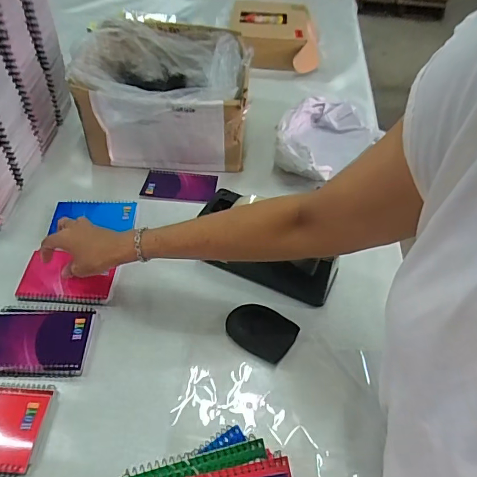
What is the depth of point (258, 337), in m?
0.522
